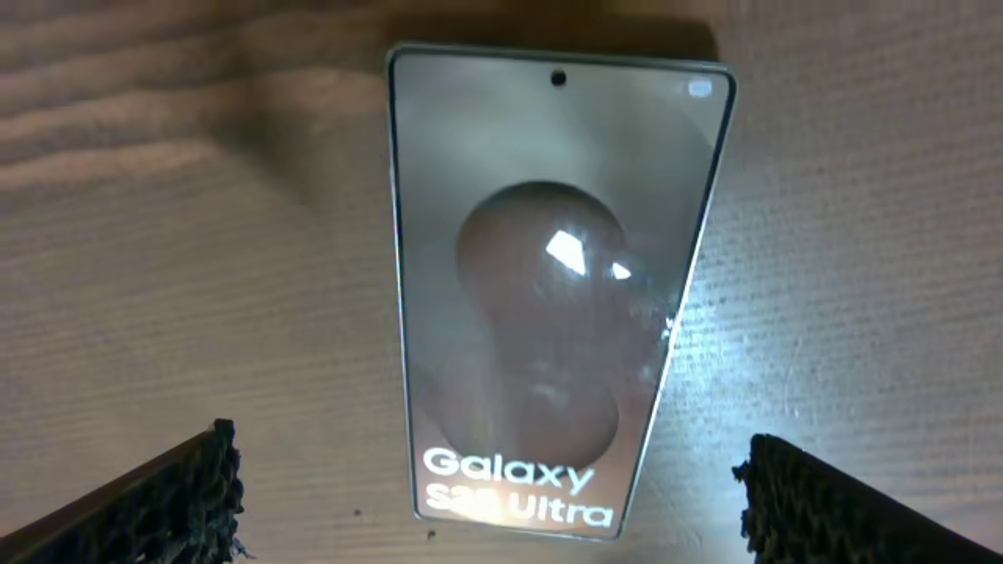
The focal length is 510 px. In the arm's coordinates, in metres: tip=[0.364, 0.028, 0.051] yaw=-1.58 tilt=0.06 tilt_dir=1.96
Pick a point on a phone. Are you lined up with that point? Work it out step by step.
Phone: at (549, 314)
Where the gripper would land: (512, 312)
Offset right in the picture ≈ 0.011 m
Offset up in the picture ≈ 0.000 m
Picture right, in the arm's axes = (cos(yaw), sin(yaw)) = (cos(-1.58), sin(-1.58)) = (-0.009, -1.000)
Picture up, in the arm's axes = (-sin(yaw), cos(yaw)) = (1.000, -0.009)
Move = offset right × picture right + offset up × picture up = 0.011 × (-0.009, -1.000) + 0.000 × (1.000, -0.009) = (0.000, -0.011) m
New position = tip + move = (0.364, 0.028) + (0.000, -0.011) = (0.364, 0.017) m
Length of the move = √(0.000² + (-0.011)²) = 0.011 m
Lined up (within 0.02 m)? 0.011 < 0.02, so yes
